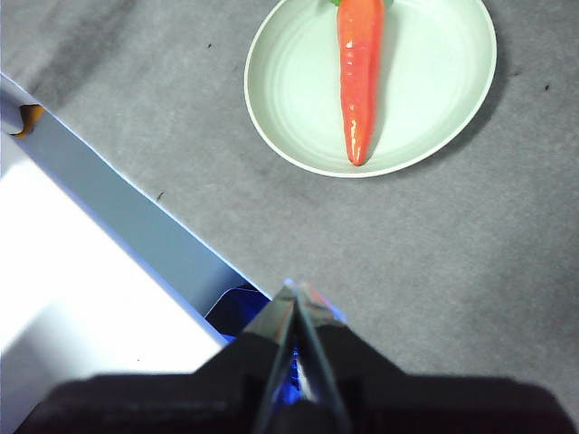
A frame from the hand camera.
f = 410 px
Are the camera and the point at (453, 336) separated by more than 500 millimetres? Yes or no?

No.

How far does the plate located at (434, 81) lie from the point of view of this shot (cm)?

32.6 centimetres.

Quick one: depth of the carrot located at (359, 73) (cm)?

31.5 centimetres.

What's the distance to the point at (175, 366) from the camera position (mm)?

355 millimetres.

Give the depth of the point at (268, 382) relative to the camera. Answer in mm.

80 millimetres.

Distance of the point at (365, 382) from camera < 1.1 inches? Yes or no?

No.

